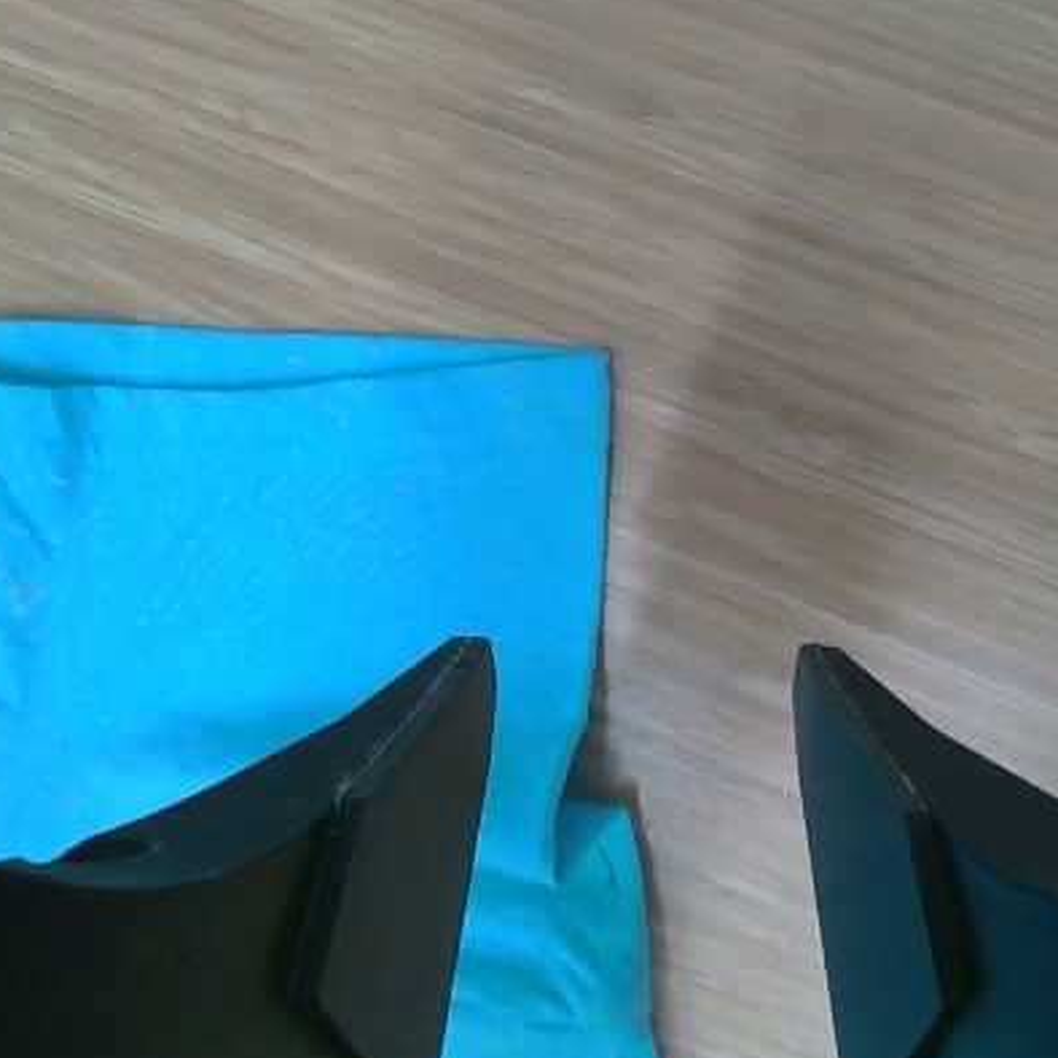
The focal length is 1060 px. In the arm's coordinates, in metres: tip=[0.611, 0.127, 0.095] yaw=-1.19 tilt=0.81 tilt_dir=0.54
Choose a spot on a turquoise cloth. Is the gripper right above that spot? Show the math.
Turquoise cloth: pixel (173, 541)
Where the gripper would land: (698, 596)
Offset right in the image ≈ -0.120 m
Offset up in the image ≈ 0.009 m
Image right, in the arm's axes = (cos(yaw), sin(yaw)) = (cos(-1.19), sin(-1.19)) = (0.372, -0.928)
Image up, in the arm's axes = (-sin(yaw), cos(yaw)) = (0.928, 0.372)
Move = offset right * image right + offset up * image up = -0.120 * (0.372, -0.928) + 0.009 * (0.928, 0.372) = (-0.036, 0.115) m
New position = tip + move = (0.611, 0.127) + (-0.036, 0.115) = (0.575, 0.242) m
Distance to move = sqrt((-0.036)^2 + 0.115^2) = 0.121 m
Lined up (within 0.02 m)? 0.121 >= 0.02, so no
